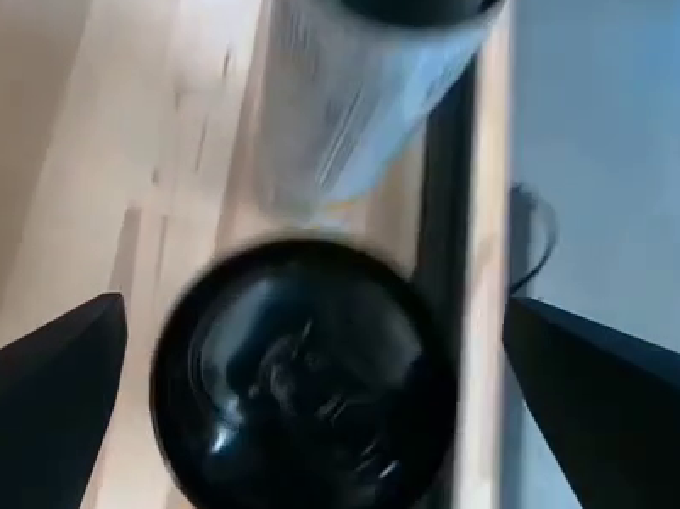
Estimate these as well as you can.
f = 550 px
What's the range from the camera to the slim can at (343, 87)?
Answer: 14.0 cm
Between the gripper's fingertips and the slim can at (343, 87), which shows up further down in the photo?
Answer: The gripper's fingertips
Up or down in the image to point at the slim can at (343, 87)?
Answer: Up
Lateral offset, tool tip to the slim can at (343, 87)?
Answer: Right 0.6 cm
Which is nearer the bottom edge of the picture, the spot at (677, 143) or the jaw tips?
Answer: The jaw tips
